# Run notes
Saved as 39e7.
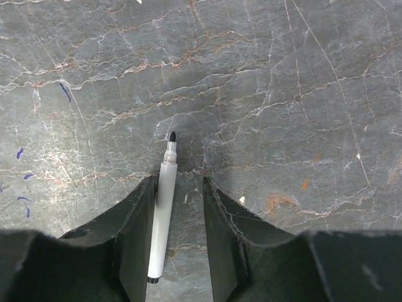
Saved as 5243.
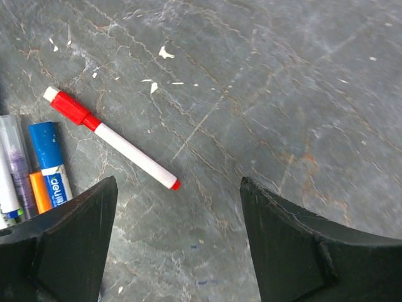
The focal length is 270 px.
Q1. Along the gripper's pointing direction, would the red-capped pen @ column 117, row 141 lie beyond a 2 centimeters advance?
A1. yes

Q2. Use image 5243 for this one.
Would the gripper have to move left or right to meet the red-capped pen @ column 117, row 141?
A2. left

